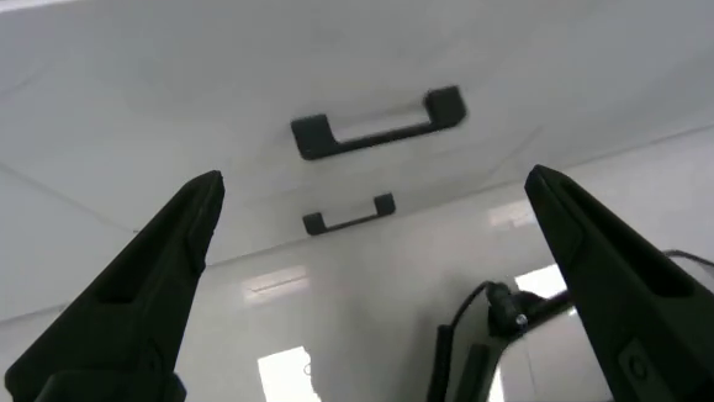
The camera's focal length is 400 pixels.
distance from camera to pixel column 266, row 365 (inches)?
21.4 inches.
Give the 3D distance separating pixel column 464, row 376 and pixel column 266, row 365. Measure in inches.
10.6 inches.
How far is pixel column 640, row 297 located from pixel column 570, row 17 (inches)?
6.7 inches.
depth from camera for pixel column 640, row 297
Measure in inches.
3.3 inches.
